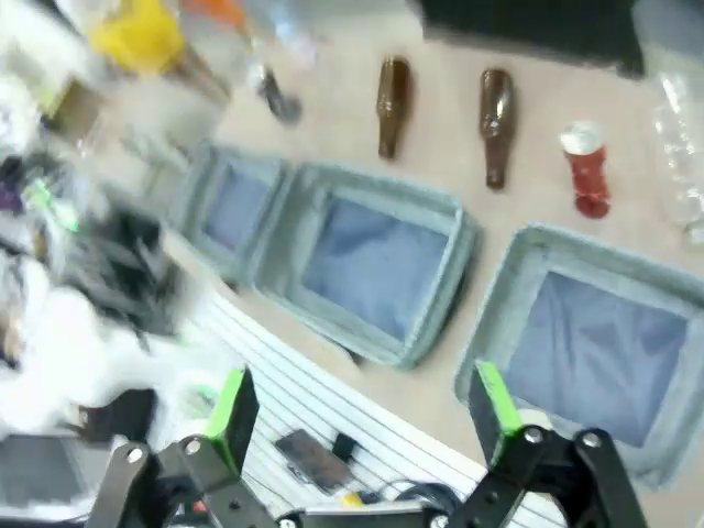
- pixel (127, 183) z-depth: 79.4 in
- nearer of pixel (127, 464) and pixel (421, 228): Pixel (127, 464)
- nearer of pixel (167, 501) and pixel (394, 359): Pixel (167, 501)
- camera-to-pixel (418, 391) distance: 20.5 in
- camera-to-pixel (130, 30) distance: 60.2 in
